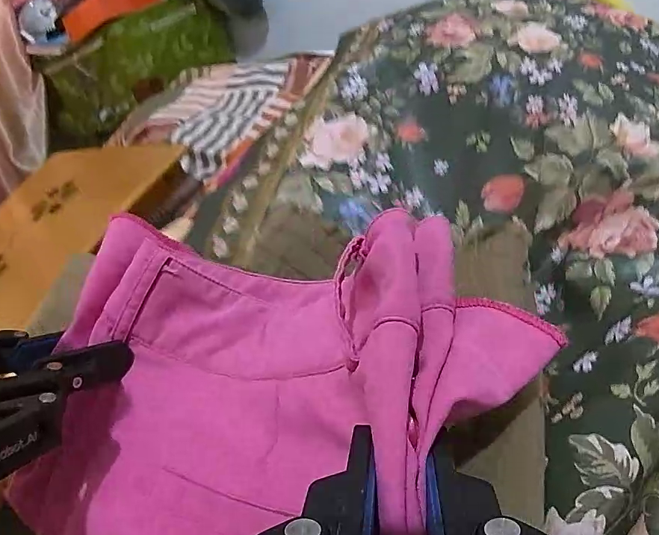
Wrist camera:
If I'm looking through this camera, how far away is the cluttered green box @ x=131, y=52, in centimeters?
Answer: 105.2
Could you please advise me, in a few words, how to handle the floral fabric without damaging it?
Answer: Lift gently, avoid snagging or pulling.
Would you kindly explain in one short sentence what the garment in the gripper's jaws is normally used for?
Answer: It is normally worn as clothing.
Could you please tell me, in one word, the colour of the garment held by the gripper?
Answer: Pink
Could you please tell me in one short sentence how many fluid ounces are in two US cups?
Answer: There are 16 US fluid ounces in two US cups.
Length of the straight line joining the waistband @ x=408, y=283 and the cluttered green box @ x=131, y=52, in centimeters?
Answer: 121.1
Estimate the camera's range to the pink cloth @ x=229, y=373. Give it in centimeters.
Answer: 18.6
